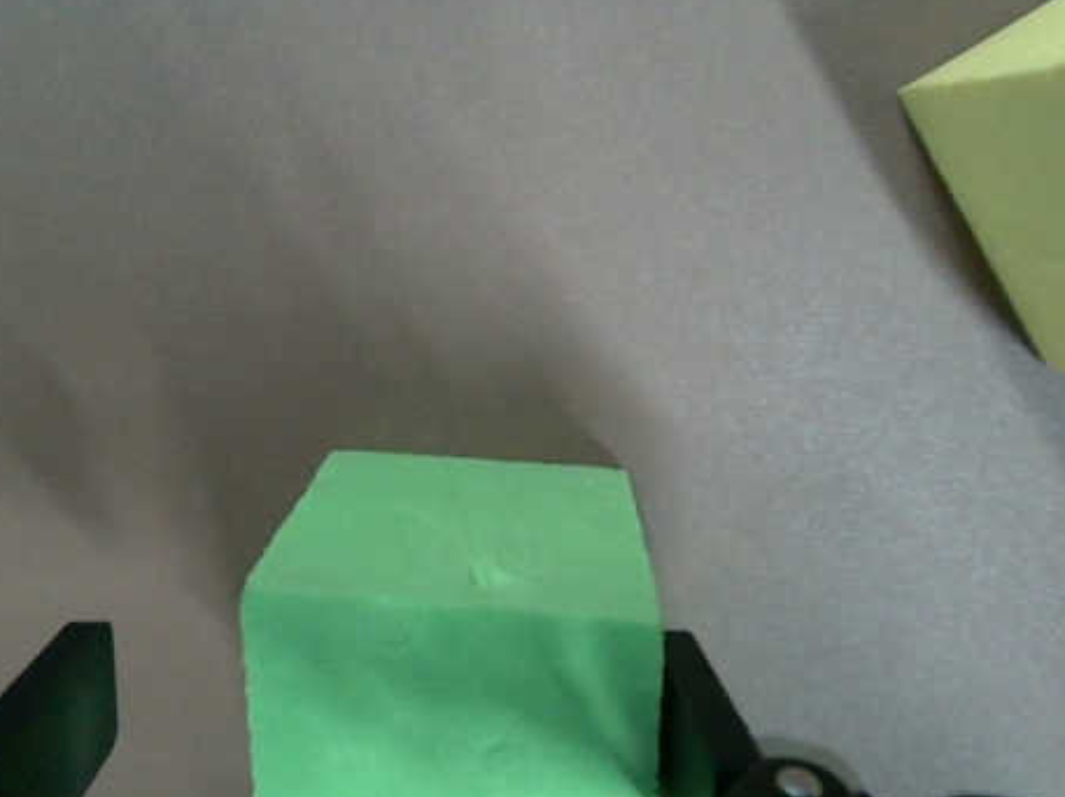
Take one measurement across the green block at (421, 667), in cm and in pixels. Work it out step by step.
Actual span ≈ 5.5 cm
Opposite edges: (248, 667), (660, 667)
Span in the image = 660 - 248 = 412 px
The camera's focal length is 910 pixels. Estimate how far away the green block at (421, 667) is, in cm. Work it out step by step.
Depth = focal length · actual span / span in the image = 910 · 5.5 / 412 = 12.1 cm
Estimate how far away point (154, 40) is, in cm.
17.2
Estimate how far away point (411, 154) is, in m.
0.171
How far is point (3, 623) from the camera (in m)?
0.200
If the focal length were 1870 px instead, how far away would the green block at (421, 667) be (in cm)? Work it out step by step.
Depth = focal length · actual span / span in the image = 1870 · 5.5 / 412 = 25.0 cm
